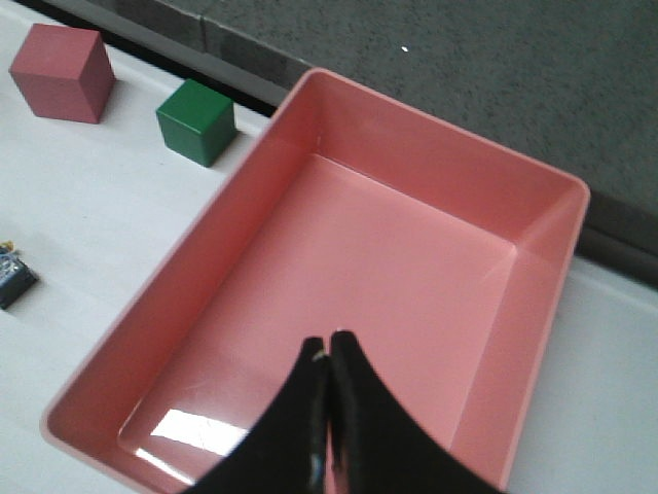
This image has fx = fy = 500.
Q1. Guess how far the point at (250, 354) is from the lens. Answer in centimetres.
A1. 39.5 cm.

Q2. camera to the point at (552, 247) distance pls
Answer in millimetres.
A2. 390 mm.

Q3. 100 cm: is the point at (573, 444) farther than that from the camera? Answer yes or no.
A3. No.

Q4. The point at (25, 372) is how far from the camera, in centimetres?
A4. 37.6 cm.

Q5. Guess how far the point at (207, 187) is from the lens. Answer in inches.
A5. 18.4 in.

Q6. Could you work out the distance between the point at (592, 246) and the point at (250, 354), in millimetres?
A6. 324 mm.

